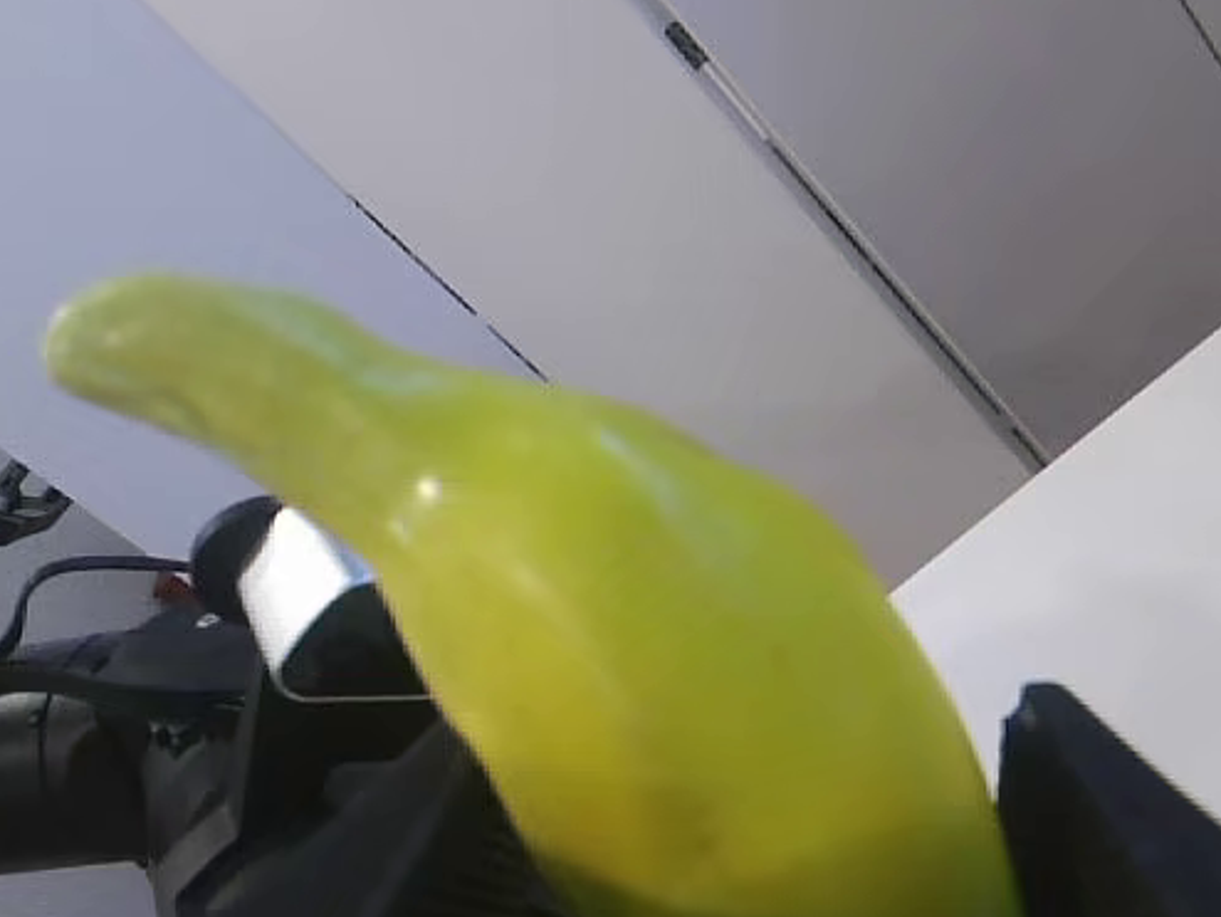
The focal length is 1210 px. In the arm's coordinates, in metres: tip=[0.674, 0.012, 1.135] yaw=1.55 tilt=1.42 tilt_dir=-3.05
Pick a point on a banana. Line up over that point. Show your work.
Banana: at (688, 715)
Where the gripper would land: (753, 721)
Gap right in the picture: about 0.008 m (measured parallel to the ground, though from here the point appears left of the landing spot)
Gap up in the picture: about -0.020 m
Picture right, in the arm's axes = (cos(yaw), sin(yaw)) = (cos(1.55), sin(1.55)) = (0.021, 1.000)
Picture up, in the arm's axes = (-sin(yaw), cos(yaw)) = (-1.000, 0.021)
Move = gap right * picture right + gap up * picture up = 0.008 * (0.021, 1.000) + (-0.020) * (-1.000, 0.021) = (0.020, 0.008) m
Target = tip + move = (0.674, 0.012) + (0.020, 0.008) = (0.694, 0.020) m
Distance to move = sqrt(0.020^2 + 0.008^2) = 0.022 m
Already lined up (within 0.02 m)? 0.022 >= 0.02, so no
